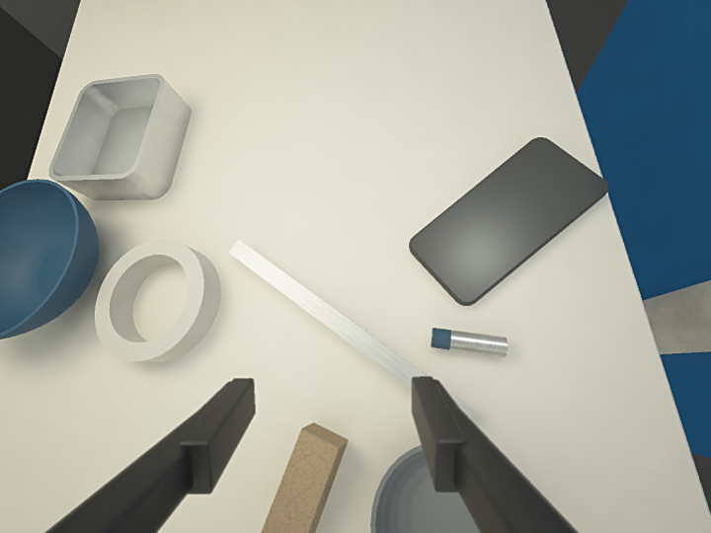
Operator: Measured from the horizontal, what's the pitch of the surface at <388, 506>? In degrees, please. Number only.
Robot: 48
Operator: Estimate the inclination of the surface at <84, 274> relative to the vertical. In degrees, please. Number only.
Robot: 30
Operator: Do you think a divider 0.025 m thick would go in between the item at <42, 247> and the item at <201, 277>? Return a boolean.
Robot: false
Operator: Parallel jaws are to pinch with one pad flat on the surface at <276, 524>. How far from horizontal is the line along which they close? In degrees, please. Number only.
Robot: 90
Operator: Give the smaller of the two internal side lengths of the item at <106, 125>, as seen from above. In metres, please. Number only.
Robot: 0.098
